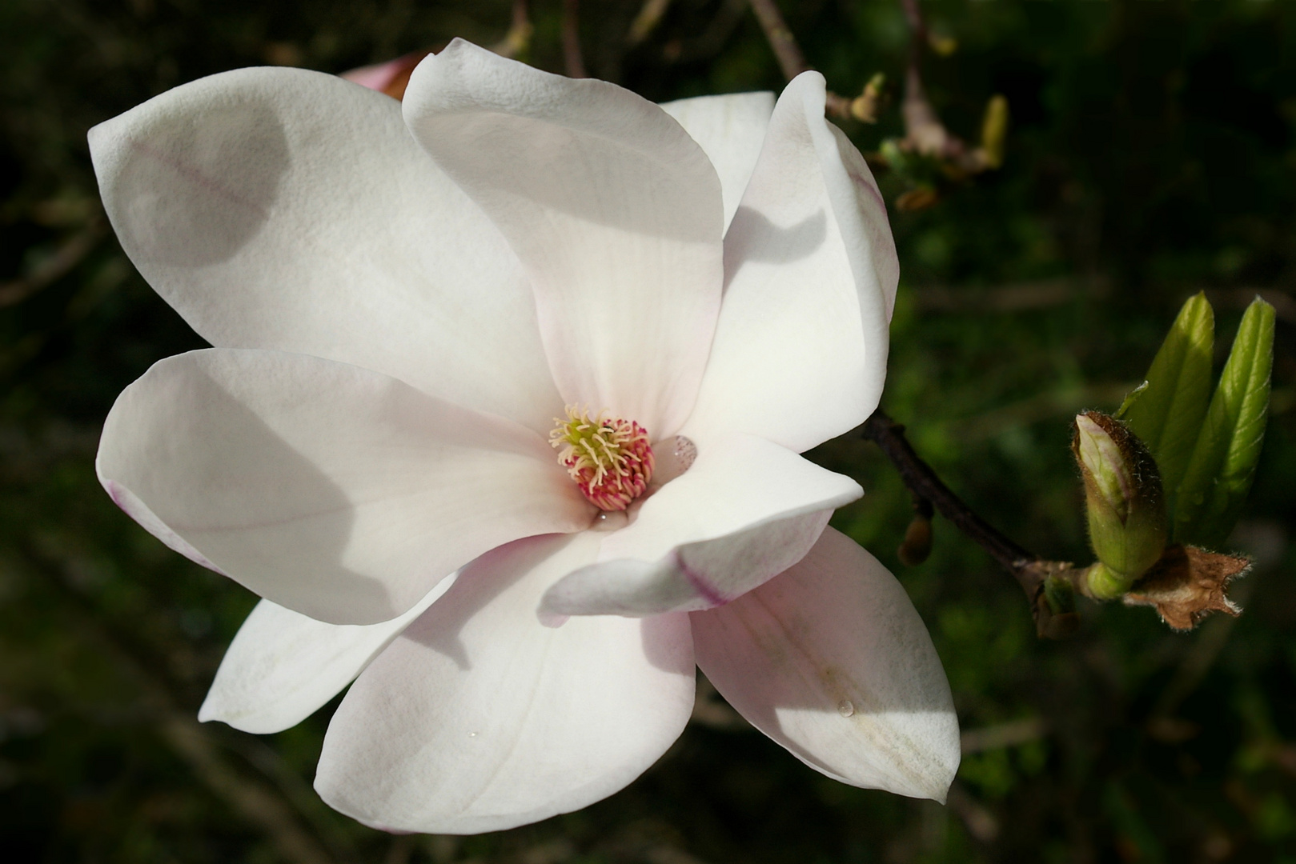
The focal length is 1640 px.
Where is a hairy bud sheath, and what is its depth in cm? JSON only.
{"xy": [1119, 503], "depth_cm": 22.1}
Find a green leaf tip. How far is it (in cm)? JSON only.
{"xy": [1228, 437], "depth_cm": 23.8}
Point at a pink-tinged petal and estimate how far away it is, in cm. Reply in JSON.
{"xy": [327, 477], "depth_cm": 25.0}
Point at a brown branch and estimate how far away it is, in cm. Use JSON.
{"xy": [973, 525], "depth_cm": 24.8}
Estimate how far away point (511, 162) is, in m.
0.248
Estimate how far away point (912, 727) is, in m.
0.238
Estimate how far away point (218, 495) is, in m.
0.237
